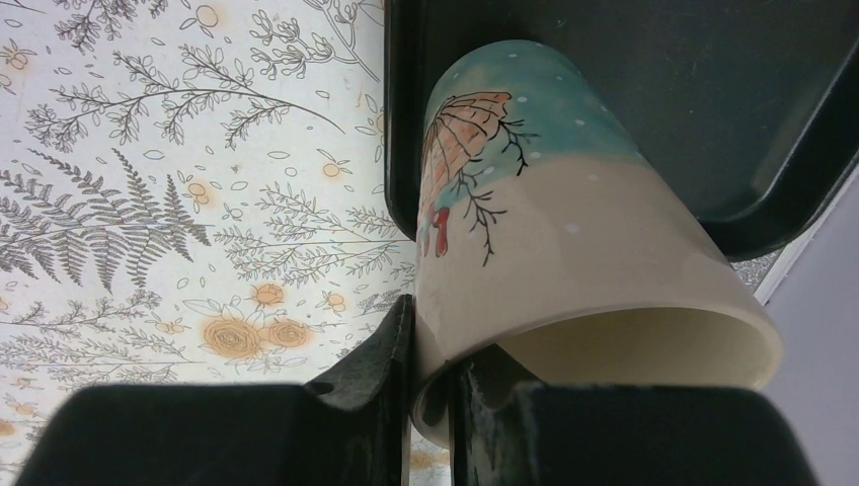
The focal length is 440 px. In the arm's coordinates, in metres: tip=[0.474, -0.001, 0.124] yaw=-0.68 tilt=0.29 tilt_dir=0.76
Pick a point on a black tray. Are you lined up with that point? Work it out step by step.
Black tray: at (658, 100)
Spot straight below the gripper: (425, 172)
Gap right in the image ≈ 0.120 m
Gap up in the image ≈ 0.036 m
Image right, in the arm's axes = (cos(yaw), sin(yaw)) = (cos(-0.68), sin(-0.68)) = (0.778, -0.629)
Image up, in the arm's axes = (-sin(yaw), cos(yaw)) = (0.629, 0.778)
Move = gap right × image right + gap up × image up = 0.120 × (0.778, -0.629) + 0.036 × (0.629, 0.778) = (0.116, -0.047) m
New position = tip + move = (0.474, -0.001) + (0.116, -0.047) = (0.590, -0.048) m
Length of the move = √(0.116² + (-0.047)²) = 0.125 m
Lined up (within 0.02 m)? 0.125 ≥ 0.02, so no
